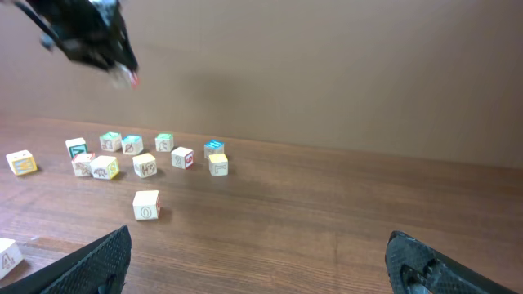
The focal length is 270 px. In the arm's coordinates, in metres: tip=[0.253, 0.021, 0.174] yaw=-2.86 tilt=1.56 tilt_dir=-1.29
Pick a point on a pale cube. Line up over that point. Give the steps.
Pale cube: pixel (145, 202)
Going straight down, the gripper lands: below the image
Gap right in the image ~ -0.145 m
Gap up in the image ~ 0.220 m
Image right, in the arm's axes = (cos(yaw), sin(yaw)) = (cos(-2.86), sin(-2.86)) = (-0.961, -0.278)
Image up, in the arm's axes = (-sin(yaw), cos(yaw)) = (0.278, -0.961)
Move = gap right * image right + gap up * image up = -0.145 * (-0.961, -0.278) + 0.220 * (0.278, -0.961) = (0.201, -0.171) m
New position = tip + move = (0.253, 0.021) + (0.201, -0.171) = (0.454, -0.150) m
Distance to move = sqrt(0.201**2 + (-0.171)**2) = 0.264 m
Lined up to begin with (within 0.02 m)? 0.264 >= 0.02, so no
